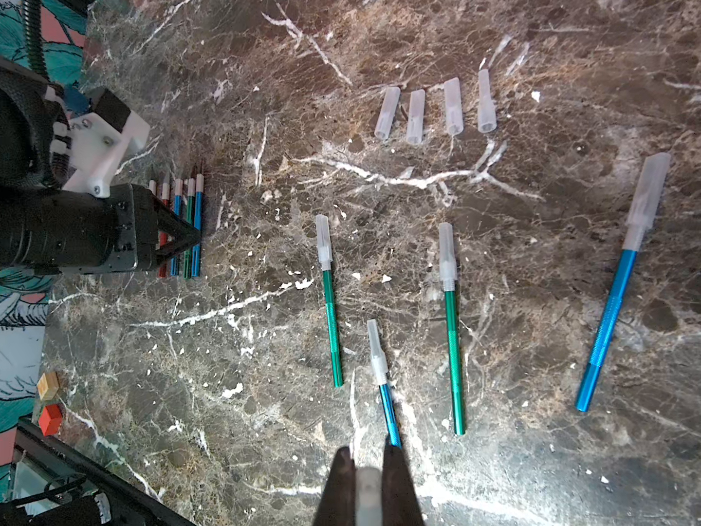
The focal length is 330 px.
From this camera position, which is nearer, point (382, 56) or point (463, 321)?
point (463, 321)

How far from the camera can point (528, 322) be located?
0.215 metres

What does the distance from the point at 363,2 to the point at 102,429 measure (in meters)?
0.585

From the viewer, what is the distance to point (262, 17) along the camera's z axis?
38.9 centimetres

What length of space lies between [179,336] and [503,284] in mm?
363

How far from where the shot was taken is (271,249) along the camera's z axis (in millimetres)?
340

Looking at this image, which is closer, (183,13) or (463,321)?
(463,321)

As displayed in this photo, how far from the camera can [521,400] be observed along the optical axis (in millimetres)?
212

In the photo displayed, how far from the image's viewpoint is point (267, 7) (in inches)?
15.26

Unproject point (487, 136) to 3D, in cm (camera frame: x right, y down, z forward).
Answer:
(10.3, -8.8, 24.5)

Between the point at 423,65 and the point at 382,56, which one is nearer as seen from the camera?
the point at 423,65

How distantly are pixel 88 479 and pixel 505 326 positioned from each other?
0.563 meters

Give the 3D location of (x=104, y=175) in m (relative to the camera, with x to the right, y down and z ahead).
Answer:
(-0.209, -0.070, 0.291)

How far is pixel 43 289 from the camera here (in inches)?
24.47

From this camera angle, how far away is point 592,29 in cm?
21.8

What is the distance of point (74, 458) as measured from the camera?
18.99 inches

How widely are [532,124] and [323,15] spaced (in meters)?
0.240

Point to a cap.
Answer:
(369, 499)
